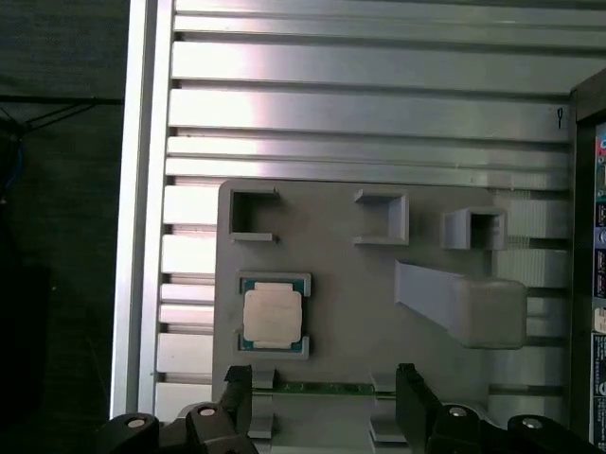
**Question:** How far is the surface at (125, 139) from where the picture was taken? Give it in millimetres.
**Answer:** 306

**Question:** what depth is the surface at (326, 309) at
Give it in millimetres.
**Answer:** 295

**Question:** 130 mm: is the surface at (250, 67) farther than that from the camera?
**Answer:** yes

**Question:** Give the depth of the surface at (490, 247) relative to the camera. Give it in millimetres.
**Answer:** 272

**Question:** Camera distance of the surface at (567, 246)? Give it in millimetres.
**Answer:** 305

